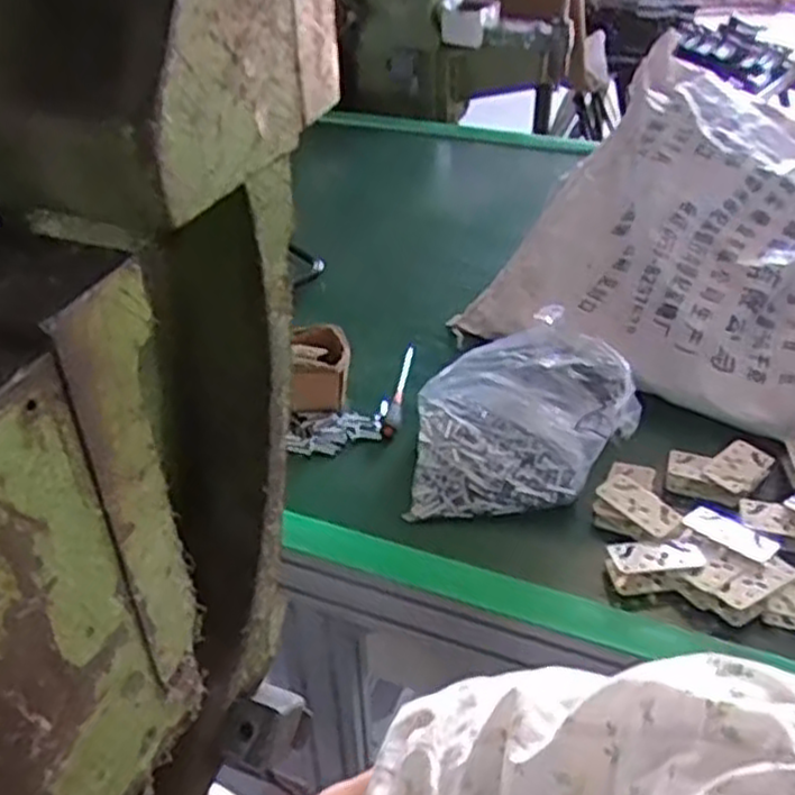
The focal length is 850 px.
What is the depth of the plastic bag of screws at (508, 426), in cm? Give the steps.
Edge pixels: (417, 410), (642, 410)
True size across the view ≈ 23.2 cm
Size in the image = 642 − 417 = 225 px
Depth = focal length × true size / size in the image = 850 × 23.2 / 225 = 87.6 cm
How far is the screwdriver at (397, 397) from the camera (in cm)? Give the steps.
Edge pixels: (414, 349), (382, 439)
True size across the view ≈ 11.1 cm
Size in the image = √((414 − 382)² + (439 − 349)²) = 96 px
Depth = focal length × true size / size in the image = 850 × 11.1 / 96 = 98.3 cm
